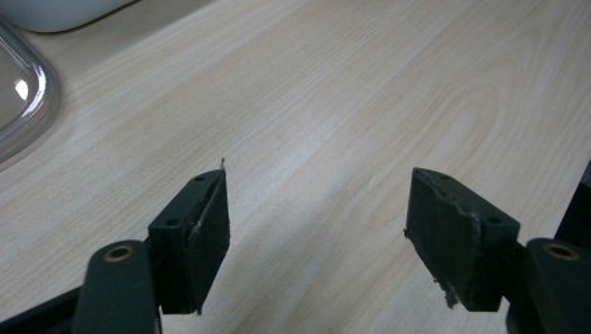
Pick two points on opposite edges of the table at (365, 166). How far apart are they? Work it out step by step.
Real size ≈ 28.4 cm
Edges: (11, 166), (584, 166)
Apparent size = 584 - 11 = 573 px
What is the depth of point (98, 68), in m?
0.165
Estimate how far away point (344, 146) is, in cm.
15.5
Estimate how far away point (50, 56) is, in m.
0.167
